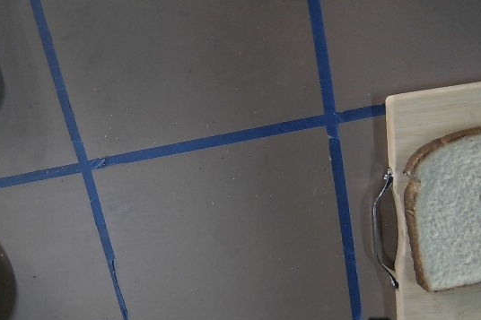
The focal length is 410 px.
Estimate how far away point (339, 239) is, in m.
0.393
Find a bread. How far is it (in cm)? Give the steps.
Pixel: (450, 170)
Edge pixels: (448, 134), (448, 289)
Size in pixels = 289 − 134 = 155 px
Actual size ≈ 13.7 cm
Depth = focal length × actual size / size in pixels = 410 × 13.7 / 155 = 36.2 cm
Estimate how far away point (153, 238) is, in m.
0.420
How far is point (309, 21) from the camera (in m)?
0.345
